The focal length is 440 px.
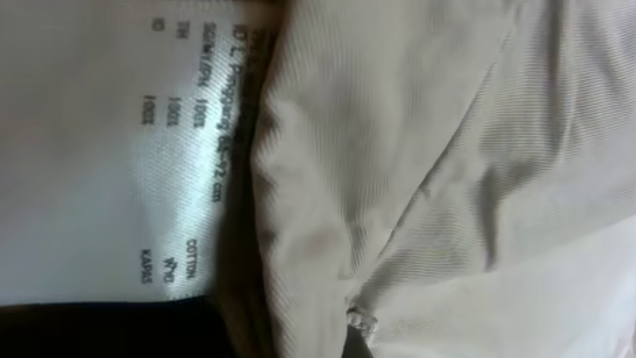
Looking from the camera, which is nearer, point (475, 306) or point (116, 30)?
point (116, 30)

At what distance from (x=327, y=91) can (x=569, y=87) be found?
92mm

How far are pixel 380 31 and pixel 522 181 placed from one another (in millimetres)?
76

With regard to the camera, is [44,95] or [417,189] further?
[417,189]

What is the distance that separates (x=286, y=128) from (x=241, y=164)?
0.42 inches

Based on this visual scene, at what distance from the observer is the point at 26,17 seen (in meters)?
0.06

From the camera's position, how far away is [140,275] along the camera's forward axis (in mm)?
76

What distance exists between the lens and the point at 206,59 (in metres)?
0.07

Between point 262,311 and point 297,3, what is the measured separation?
5.7 centimetres

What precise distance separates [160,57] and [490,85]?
0.10 metres

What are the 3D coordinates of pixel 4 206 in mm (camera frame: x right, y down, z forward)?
(-46, 4, 63)

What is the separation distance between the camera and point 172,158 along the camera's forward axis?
74 millimetres

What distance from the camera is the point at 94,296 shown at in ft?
0.24

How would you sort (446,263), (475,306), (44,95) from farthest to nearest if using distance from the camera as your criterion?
(475,306), (446,263), (44,95)

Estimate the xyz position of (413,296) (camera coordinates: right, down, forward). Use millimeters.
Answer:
(29, 36, 136)

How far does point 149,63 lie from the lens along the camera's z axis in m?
0.07

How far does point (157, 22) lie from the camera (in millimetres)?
68

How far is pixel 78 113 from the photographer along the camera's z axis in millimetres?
66

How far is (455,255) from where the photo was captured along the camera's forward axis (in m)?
0.14

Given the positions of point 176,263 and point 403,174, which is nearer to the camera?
point 176,263

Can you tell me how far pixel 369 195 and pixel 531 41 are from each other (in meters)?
0.07

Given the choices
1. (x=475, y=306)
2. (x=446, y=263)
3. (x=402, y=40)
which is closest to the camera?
(x=402, y=40)

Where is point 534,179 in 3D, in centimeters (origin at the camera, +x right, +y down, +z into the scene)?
(6.9, 0.0, 14.4)
